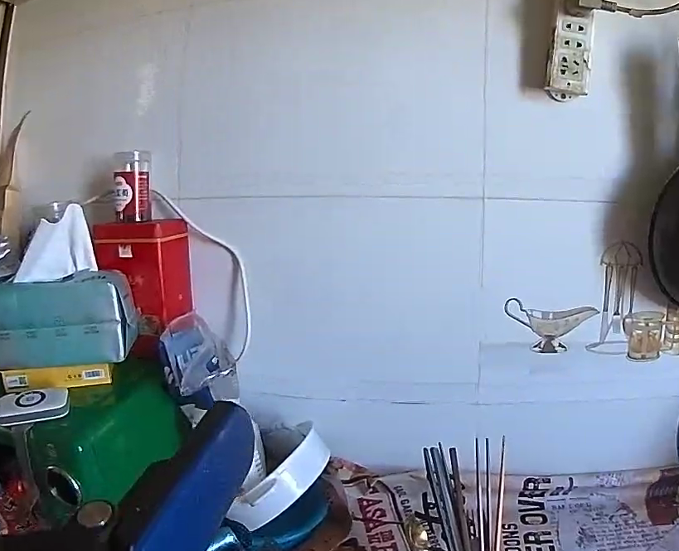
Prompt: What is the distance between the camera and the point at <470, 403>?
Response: 27 inches

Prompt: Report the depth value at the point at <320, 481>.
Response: 26 inches

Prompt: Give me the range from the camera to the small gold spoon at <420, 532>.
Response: 26 inches

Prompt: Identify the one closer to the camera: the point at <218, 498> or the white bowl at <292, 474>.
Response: The point at <218, 498>

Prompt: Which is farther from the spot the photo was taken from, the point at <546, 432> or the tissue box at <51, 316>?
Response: The point at <546, 432>

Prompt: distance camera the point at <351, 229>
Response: 27 inches

